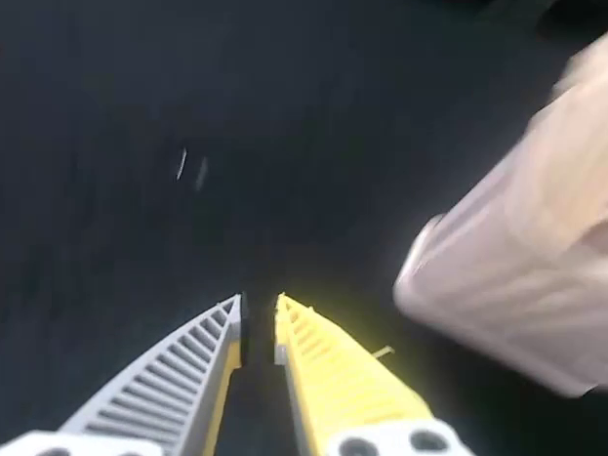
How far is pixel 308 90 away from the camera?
35.3 centimetres

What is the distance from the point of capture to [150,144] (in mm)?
329

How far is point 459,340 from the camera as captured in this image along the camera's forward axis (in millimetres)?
299

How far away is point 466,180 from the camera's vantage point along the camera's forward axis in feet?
1.10

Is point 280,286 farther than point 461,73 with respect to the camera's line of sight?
No

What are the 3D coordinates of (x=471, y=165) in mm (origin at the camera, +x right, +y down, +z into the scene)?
(127, -47, 341)

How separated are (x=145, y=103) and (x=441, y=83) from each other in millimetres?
236

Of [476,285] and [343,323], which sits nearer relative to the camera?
[476,285]

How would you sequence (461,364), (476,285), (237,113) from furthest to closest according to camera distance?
(237,113) > (461,364) > (476,285)

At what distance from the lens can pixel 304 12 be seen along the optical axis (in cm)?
37.7

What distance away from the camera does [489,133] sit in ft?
1.16

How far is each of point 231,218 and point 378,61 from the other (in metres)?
0.18

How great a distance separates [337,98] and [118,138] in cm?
17.0

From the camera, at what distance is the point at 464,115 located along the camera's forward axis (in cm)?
35.6

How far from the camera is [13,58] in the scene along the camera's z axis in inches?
13.49

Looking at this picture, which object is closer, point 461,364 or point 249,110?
point 461,364

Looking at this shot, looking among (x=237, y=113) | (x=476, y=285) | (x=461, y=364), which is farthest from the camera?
(x=237, y=113)

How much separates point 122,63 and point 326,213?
202 millimetres

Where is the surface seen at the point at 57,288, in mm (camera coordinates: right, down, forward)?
(-163, 40, 291)

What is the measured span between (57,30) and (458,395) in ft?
1.33

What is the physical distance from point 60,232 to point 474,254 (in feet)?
0.86

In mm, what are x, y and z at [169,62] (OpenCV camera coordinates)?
(-108, -132, 352)

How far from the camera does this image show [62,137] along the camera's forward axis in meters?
0.33
